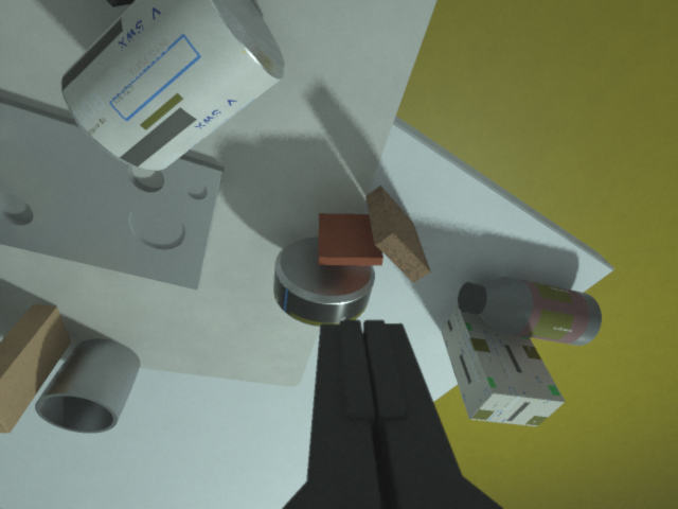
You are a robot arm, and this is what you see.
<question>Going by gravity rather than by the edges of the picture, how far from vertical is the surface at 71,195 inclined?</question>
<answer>about 90 deg</answer>
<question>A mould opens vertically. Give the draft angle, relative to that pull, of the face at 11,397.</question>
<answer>about 0 deg</answer>
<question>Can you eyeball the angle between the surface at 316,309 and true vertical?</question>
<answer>about 81 deg</answer>
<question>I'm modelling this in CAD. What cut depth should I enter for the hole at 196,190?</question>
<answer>about 3 mm</answer>
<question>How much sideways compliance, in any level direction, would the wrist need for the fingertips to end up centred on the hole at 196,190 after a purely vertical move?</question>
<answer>about 132 mm</answer>
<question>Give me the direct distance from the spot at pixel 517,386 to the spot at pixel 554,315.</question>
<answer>about 76 mm</answer>
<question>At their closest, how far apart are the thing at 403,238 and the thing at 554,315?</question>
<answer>about 81 mm</answer>
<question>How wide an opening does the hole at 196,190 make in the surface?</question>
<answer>about 17 mm</answer>
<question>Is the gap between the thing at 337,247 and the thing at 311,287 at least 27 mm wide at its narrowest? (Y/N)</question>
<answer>N</answer>
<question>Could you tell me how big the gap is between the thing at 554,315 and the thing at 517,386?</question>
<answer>about 6 mm</answer>
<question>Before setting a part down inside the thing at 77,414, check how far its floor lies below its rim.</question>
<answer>about 62 mm</answer>
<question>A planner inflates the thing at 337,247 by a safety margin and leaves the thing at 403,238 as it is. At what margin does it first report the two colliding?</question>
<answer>about 5 mm</answer>
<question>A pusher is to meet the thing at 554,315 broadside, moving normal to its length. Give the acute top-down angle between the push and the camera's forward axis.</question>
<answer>about 15 deg</answer>
